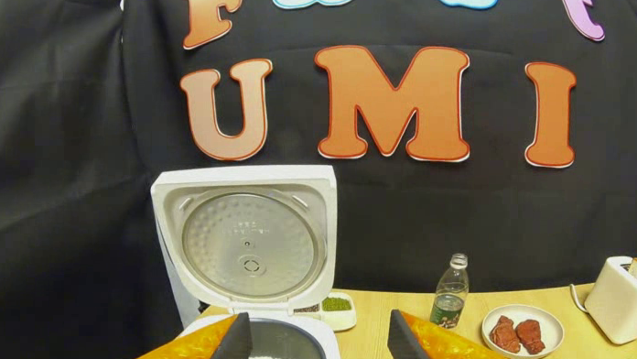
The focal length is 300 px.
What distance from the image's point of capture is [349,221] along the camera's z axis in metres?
0.712

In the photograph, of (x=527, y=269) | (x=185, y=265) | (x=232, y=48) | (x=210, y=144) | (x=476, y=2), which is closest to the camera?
(x=185, y=265)

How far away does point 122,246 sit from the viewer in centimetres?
77.0

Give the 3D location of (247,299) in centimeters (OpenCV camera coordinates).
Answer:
(-11.2, 21.2, 41.2)

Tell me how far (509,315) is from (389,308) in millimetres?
302

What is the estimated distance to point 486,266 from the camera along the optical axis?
63.0cm

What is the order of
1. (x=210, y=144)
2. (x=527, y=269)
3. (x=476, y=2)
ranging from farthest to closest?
(x=210, y=144), (x=527, y=269), (x=476, y=2)

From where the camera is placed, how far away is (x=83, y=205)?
2.062ft

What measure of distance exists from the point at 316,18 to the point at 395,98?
30.4 cm

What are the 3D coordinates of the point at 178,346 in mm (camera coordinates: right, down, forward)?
(-60, 80, 95)

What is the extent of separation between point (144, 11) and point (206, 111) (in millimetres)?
585

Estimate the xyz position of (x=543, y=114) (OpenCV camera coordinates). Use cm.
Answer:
(52.0, -18.4, 51.7)

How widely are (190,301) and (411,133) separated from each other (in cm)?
112.5

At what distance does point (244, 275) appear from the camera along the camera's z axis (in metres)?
0.394

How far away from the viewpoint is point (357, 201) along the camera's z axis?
2.285 ft

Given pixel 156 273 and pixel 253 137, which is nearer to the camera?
pixel 253 137

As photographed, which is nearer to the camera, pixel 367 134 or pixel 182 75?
pixel 367 134

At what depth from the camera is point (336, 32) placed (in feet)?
2.031

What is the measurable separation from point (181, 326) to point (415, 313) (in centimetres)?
103.2

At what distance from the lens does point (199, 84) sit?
0.780 metres

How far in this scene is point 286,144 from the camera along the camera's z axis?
0.728 meters

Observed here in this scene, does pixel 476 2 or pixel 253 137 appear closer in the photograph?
pixel 476 2

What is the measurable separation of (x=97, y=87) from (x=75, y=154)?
0.869 ft
